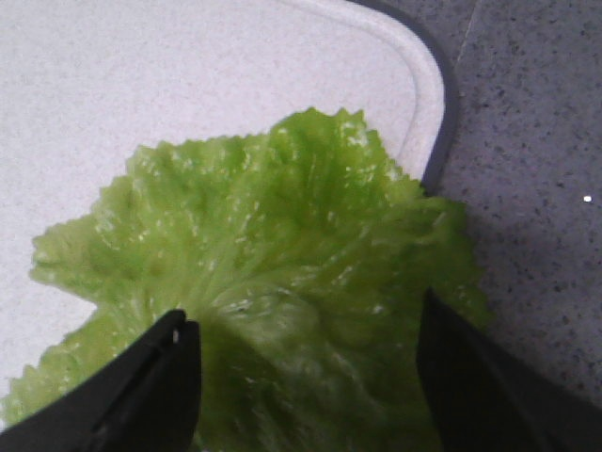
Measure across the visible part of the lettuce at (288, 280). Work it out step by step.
Physical size ≈ 12.8 cm
Edge pixels: (39, 280), (477, 280)
Apparent size = 477 − 39 = 438 px
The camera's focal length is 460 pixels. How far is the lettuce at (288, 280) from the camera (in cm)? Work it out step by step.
Depth = focal length × physical size / apparent size = 460 × 12.8 / 438 = 13.4 cm
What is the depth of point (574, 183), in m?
0.174
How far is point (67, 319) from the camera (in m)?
0.146
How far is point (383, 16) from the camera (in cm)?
18.3
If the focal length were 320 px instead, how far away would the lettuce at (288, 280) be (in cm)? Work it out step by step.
Depth = focal length × physical size / apparent size = 320 × 12.8 / 438 = 9.4 cm
